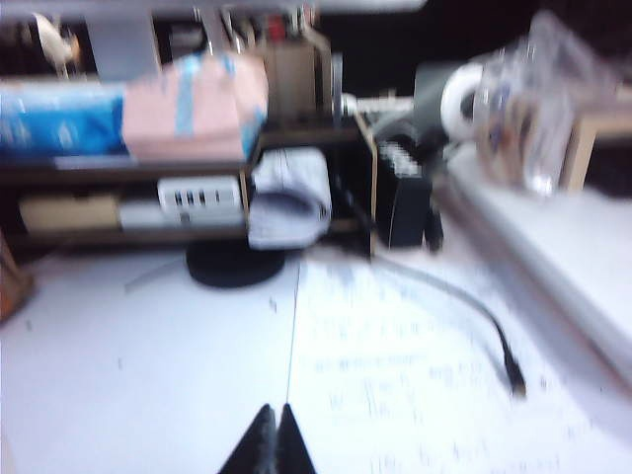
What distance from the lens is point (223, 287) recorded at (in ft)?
1.44

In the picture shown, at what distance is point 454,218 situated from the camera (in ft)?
1.89

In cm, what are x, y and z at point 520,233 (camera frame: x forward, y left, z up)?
(42.1, -18.6, 0.2)

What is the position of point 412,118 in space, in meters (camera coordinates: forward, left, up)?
(0.669, -0.135, 0.173)

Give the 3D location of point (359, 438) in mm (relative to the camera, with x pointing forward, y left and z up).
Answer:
(282, -24, -127)

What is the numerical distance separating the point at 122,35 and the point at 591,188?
0.56m

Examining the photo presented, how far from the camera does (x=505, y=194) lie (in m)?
0.50

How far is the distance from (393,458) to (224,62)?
0.40 m

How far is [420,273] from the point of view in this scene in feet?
1.51

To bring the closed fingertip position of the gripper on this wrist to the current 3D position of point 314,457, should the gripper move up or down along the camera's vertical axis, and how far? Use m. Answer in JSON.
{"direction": "down", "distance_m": 0.096}

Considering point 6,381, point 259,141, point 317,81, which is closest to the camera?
point 6,381

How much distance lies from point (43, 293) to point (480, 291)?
1.375ft

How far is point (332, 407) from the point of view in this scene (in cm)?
30.5

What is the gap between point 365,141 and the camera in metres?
0.48

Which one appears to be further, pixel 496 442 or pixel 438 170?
pixel 438 170

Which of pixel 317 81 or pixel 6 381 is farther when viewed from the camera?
pixel 317 81

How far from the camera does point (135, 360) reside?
349mm

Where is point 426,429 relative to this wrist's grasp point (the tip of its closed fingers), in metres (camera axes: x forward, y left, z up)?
(0.192, -0.076, -0.086)

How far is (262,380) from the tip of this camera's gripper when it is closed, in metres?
0.24

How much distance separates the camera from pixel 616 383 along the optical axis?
12.58 inches

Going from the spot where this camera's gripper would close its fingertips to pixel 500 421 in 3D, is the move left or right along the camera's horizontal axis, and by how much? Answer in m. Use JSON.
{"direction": "right", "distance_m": 0.125}

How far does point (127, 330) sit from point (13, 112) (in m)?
0.23

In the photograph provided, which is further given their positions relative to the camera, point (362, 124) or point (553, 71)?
point (362, 124)

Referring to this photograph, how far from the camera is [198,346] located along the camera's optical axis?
364 mm

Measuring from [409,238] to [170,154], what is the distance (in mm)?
262

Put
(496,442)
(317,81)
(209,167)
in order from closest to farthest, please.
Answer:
1. (496,442)
2. (209,167)
3. (317,81)

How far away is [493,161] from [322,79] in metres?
0.25
